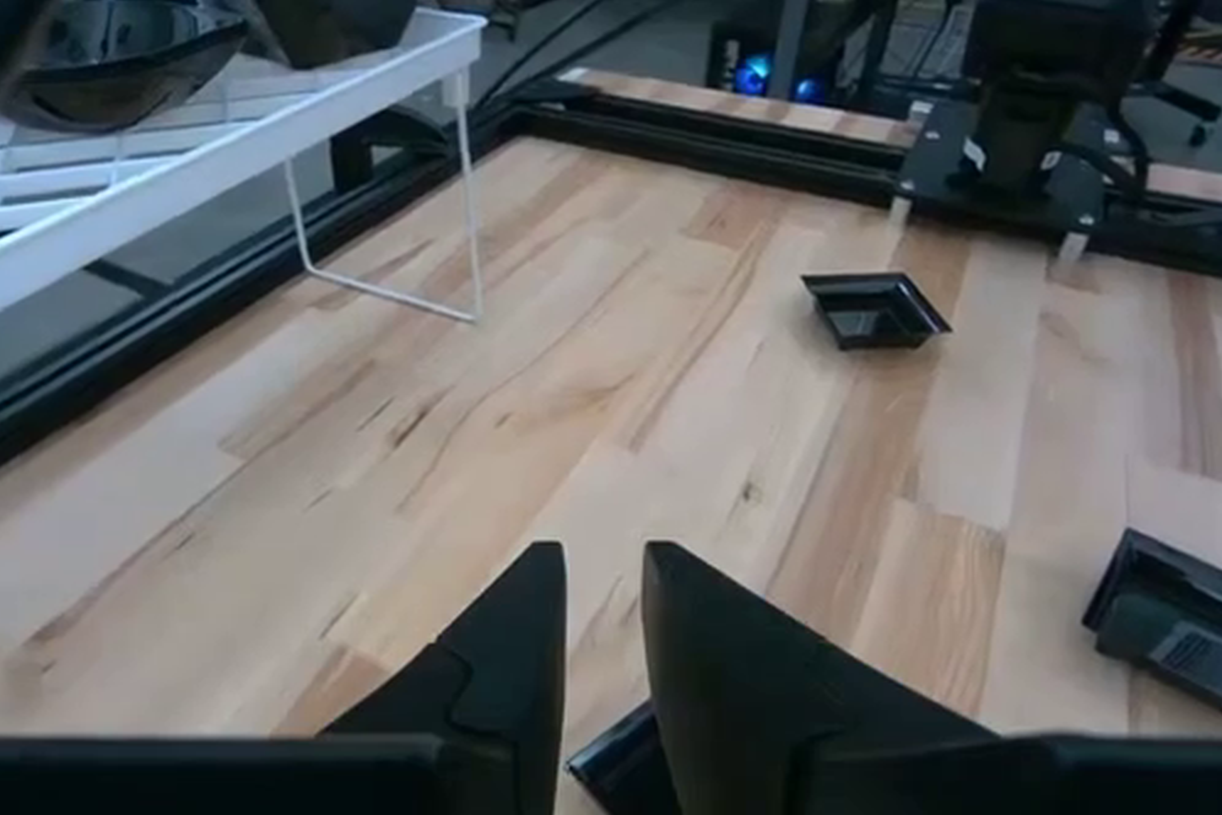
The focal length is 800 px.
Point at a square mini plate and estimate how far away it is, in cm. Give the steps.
Pixel: (877, 312)
Opposite edges: (819, 313), (934, 309)
Size in the image = sqrt((934 - 819)**2 + (313 - 309)**2) = 115 px
Real size ~ 6.1 cm
Depth = focal length * real size / size in the image = 800 * 6.1 / 115 = 42.4 cm
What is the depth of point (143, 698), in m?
0.27
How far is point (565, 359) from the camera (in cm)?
42.3
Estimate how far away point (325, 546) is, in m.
0.33
